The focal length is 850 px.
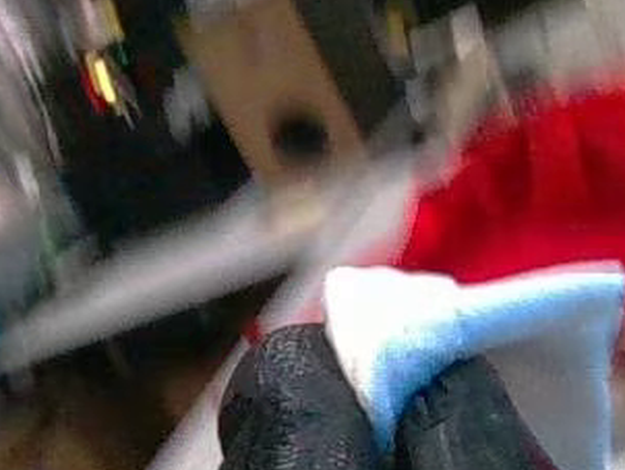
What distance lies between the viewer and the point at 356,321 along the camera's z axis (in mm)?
79

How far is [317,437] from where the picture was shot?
0.066m

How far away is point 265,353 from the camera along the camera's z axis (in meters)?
0.079

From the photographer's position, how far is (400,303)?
8.1cm

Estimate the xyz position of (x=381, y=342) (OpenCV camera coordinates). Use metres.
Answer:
(0.006, 0.010, 0.077)

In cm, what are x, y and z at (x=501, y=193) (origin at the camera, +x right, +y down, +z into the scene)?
(13.2, -2.8, 59.8)

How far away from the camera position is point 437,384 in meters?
0.075

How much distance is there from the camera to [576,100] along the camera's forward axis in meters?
0.576

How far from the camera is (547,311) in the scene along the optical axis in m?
0.093

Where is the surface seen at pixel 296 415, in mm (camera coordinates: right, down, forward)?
(-1, 15, 68)

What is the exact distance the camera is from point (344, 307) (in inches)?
3.21

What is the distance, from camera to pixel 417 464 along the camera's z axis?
0.067m
